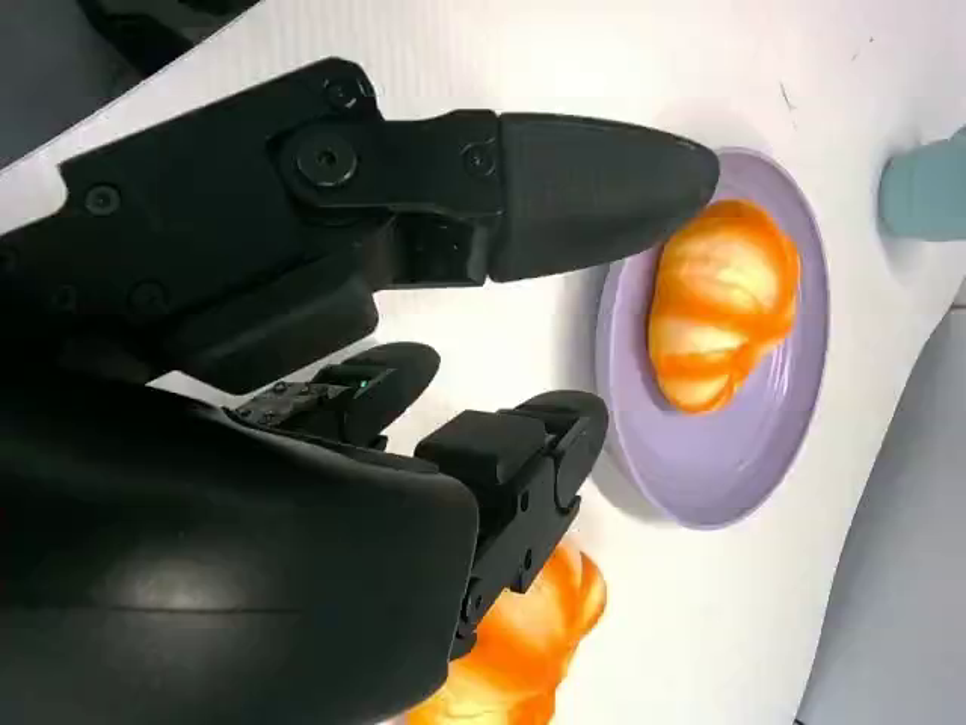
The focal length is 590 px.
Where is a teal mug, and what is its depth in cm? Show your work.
Position in the image: (924, 180)
Opposite edges: (922, 147), (922, 237)
Apparent size = 237 - 147 = 90 px
Actual size: about 7.5 cm
Depth = focal length * actual size / apparent size = 590 * 7.5 / 90 = 49.2 cm
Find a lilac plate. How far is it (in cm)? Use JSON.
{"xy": [705, 468], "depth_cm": 37.5}
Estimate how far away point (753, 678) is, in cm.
49.0
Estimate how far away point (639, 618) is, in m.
0.369
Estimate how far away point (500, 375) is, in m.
0.269
